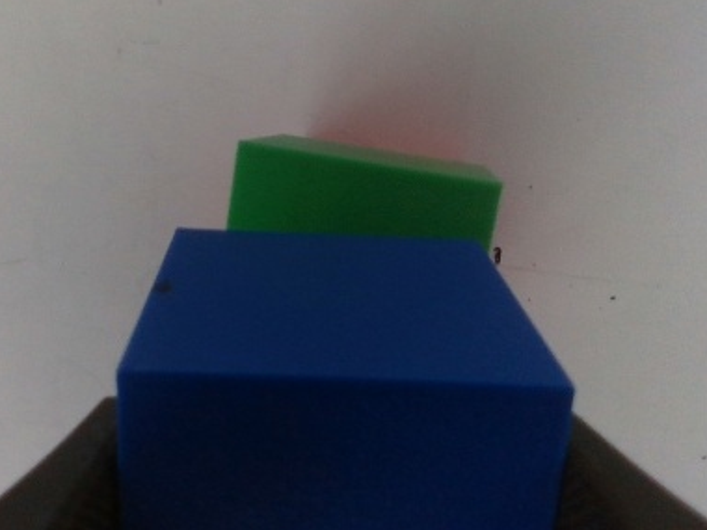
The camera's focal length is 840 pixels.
What's the z-distance of the green cube at pixel 363,194 from the camera? roughly 17.8 centimetres
What's the z-distance of pixel 136,240 from the camera? roughly 25.1 centimetres
What's the z-distance of the blue cube at pixel 346,391 from the camera? roughly 10.2 centimetres
What's the z-distance of pixel 680,411 from the camera? roughly 26.5 centimetres
What's the z-distance of pixel 116,265 from the camera? roughly 25.3 centimetres
What's the z-distance of pixel 278,270 from the camera? roughly 13.5 centimetres
For this image, is the camera closer to pixel 451,488 or not, when compared with pixel 482,6? Return a boolean. true
